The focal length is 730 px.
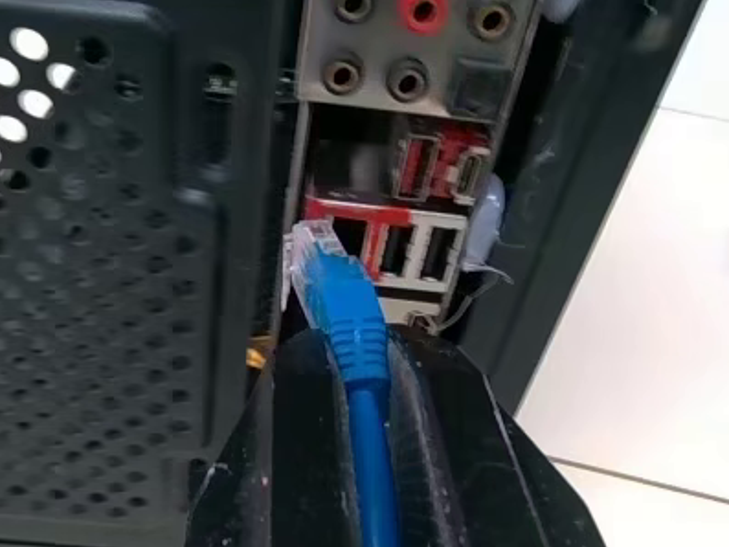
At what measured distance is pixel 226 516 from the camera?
6.3 centimetres

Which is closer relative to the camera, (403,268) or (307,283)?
(307,283)

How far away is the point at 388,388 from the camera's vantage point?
0.278 ft

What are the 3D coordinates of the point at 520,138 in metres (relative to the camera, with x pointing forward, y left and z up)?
(0.156, -0.032, 0.028)

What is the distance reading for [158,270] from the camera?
0.487 ft

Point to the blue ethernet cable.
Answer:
[358, 454]

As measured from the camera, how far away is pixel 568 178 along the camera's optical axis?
0.521 feet

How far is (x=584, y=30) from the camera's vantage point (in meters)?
0.14

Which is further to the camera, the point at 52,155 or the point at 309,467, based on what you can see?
the point at 52,155

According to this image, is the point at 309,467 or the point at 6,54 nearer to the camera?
the point at 309,467

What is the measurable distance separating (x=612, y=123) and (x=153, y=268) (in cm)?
9.8

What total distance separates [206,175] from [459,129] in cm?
5.2

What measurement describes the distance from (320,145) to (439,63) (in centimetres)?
2.9

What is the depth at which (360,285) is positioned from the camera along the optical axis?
0.343 ft

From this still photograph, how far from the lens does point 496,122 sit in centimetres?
14.9

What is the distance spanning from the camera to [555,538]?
63mm

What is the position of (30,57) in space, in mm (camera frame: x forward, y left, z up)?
(118, 57, 37)

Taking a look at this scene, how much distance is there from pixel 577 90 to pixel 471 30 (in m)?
0.03
